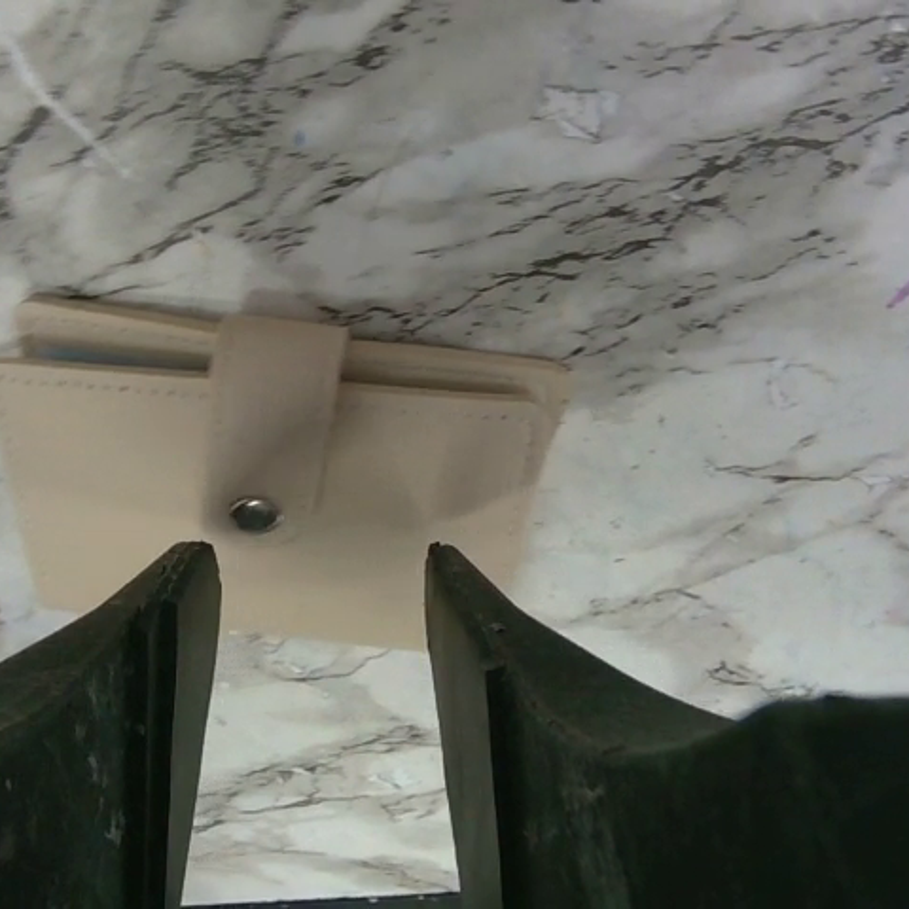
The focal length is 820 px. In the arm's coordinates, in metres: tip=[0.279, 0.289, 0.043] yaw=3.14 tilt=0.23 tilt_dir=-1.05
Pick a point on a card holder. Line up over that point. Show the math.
Card holder: pixel (391, 464)
Where the gripper would land: (333, 489)
Gap right in the image ≈ 0.011 m
Gap up in the image ≈ 0.006 m
Image right, in the arm's axes = (cos(yaw), sin(yaw)) = (cos(3.14), sin(3.14)) = (-1.000, 0.002)
Image up, in the arm's axes = (-sin(yaw), cos(yaw)) = (-0.002, -1.000)
Move = gap right × image right + gap up × image up = 0.011 × (-1.000, 0.002) + 0.006 × (-0.002, -1.000) = (-0.011, -0.006) m
Target = tip + move = (0.279, 0.289) + (-0.011, -0.006) = (0.268, 0.283) m
Distance to move = √((-0.011)² + (-0.006)²) = 0.013 m
Lined up to begin with (within 0.02 m)? 0.013 < 0.02, so yes
